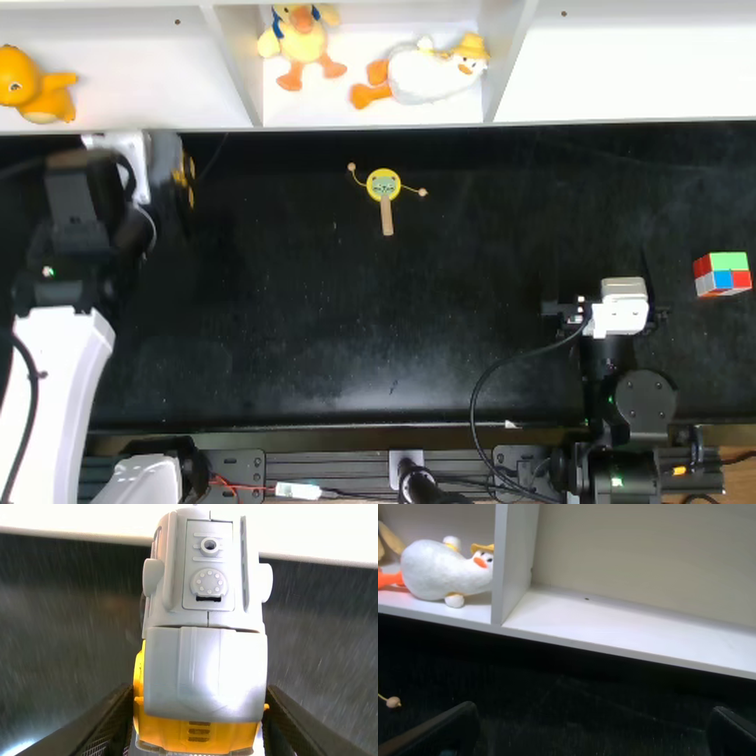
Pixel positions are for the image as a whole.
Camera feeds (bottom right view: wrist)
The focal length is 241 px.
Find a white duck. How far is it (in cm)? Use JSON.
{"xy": [440, 570], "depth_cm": 28.9}
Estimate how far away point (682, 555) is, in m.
0.440
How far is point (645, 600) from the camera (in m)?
0.481
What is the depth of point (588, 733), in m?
0.298
